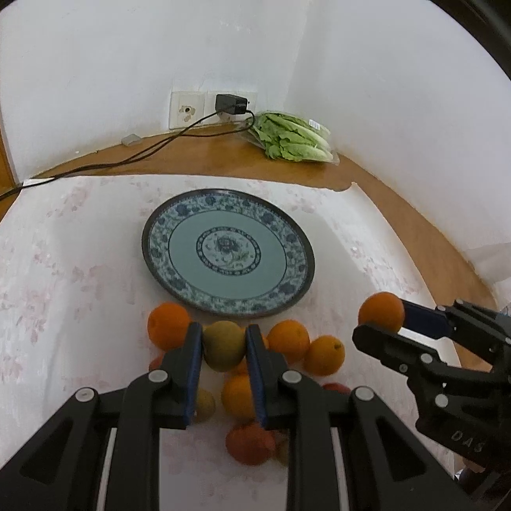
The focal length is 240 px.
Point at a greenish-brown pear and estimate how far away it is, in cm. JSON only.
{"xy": [223, 346], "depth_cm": 10.7}
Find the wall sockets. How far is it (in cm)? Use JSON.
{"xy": [187, 109], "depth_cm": 43.8}
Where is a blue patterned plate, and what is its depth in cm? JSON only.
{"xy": [227, 251], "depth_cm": 24.5}
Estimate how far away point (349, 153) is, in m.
0.564
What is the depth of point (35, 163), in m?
0.295
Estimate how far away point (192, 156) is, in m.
0.393
